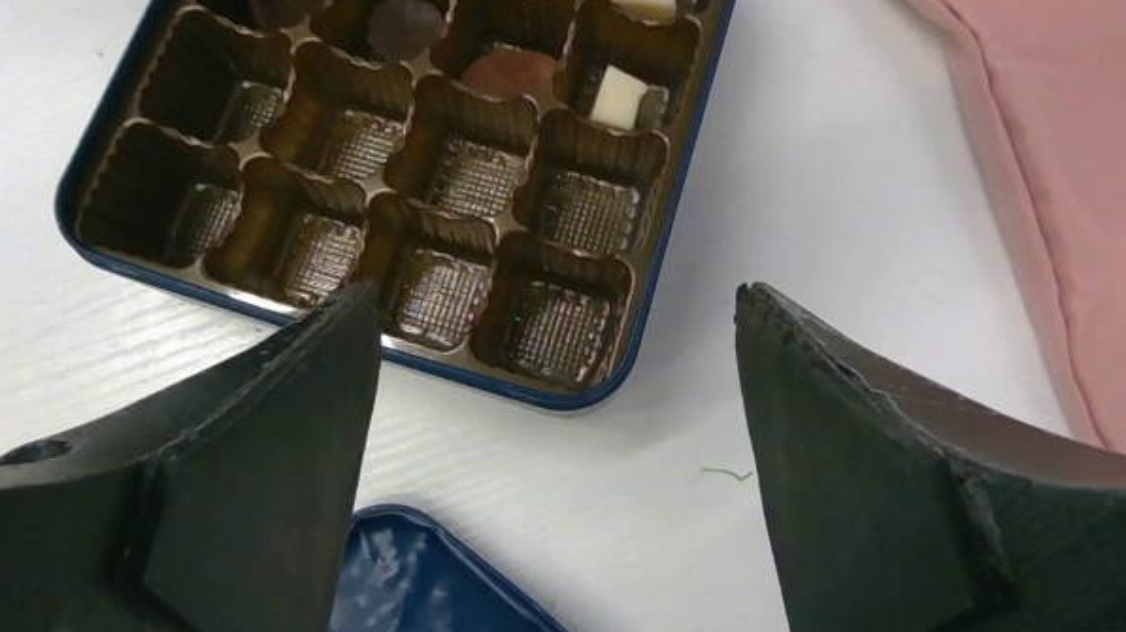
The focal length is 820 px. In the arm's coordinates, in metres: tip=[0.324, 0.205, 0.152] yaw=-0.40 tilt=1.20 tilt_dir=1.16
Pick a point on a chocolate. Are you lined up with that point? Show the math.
Chocolate: pixel (404, 23)
Spot straight below the gripper: (550, 378)
Gap right in the image ≈ -0.056 m
Gap up in the image ≈ 0.126 m
Image right, in the arm's axes = (cos(yaw), sin(yaw)) = (cos(-0.40), sin(-0.40)) = (0.921, -0.389)
Image up, in the arm's axes = (-sin(yaw), cos(yaw)) = (0.389, 0.921)
Move = gap right · image right + gap up · image up = -0.056 · (0.921, -0.389) + 0.126 · (0.389, 0.921) = (-0.003, 0.138) m
Target = tip + move = (0.324, 0.205) + (-0.003, 0.138) = (0.321, 0.343) m
Length of the move = √((-0.003)² + 0.138²) = 0.138 m
Lined up (within 0.02 m)? 0.138 ≥ 0.02, so no
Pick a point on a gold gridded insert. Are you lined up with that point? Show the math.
Gold gridded insert: pixel (270, 166)
Spot straight below the gripper: (550, 378)
Gap right in the image ≈ -0.092 m
Gap up in the image ≈ 0.063 m
Image right, in the arm's axes = (cos(yaw), sin(yaw)) = (cos(-0.40), sin(-0.40)) = (0.921, -0.389)
Image up, in the arm's axes = (-sin(yaw), cos(yaw)) = (0.389, 0.921)
Move = gap right · image right + gap up · image up = -0.092 · (0.921, -0.389) + 0.063 · (0.389, 0.921) = (-0.060, 0.094) m
Target = tip + move = (0.324, 0.205) + (-0.060, 0.094) = (0.264, 0.299) m
Length of the move = √((-0.060)² + 0.094²) = 0.112 m
Lined up (within 0.02 m)? 0.112 ≥ 0.02, so no
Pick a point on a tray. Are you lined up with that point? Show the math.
Tray: pixel (425, 600)
Spot straight below the gripper: (550, 378)
Gap right in the image ≈ -0.041 m
Gap up in the image ≈ -0.070 m
Image right, in the arm's axes = (cos(yaw), sin(yaw)) = (cos(-0.40), sin(-0.40)) = (0.921, -0.389)
Image up, in the arm's axes = (-sin(yaw), cos(yaw)) = (0.389, 0.921)
Move = gap right · image right + gap up · image up = -0.041 · (0.921, -0.389) + (-0.070) · (0.389, 0.921) = (-0.065, -0.049) m
Target = tip + move = (0.324, 0.205) + (-0.065, -0.049) = (0.259, 0.156) m
Length of the move = √((-0.065)² + (-0.049)²) = 0.081 m
Lined up (within 0.02 m)? 0.081 ≥ 0.02, so no
